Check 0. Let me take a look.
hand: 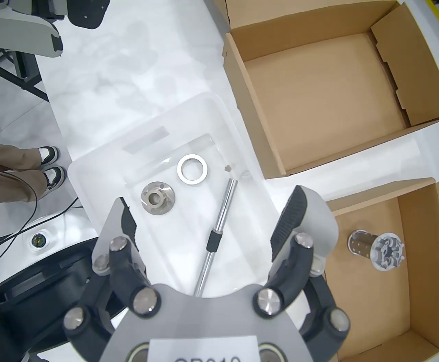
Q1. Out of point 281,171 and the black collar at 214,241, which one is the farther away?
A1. black collar at 214,241

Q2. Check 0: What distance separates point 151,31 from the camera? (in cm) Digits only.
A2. 28.0

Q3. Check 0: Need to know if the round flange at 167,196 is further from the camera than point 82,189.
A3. Yes.

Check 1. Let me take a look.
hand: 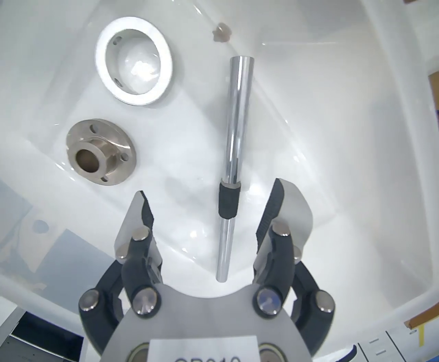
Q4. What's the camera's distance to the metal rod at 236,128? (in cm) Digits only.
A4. 12.4

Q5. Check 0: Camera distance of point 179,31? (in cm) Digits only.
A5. 28.0

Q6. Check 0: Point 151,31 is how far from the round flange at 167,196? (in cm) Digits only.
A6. 30.6

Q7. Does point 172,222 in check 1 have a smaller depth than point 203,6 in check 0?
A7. Yes.

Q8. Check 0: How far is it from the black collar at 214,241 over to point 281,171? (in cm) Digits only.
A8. 15.0

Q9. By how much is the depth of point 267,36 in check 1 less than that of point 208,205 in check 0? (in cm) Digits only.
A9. 17.2

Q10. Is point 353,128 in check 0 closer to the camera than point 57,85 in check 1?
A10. No.

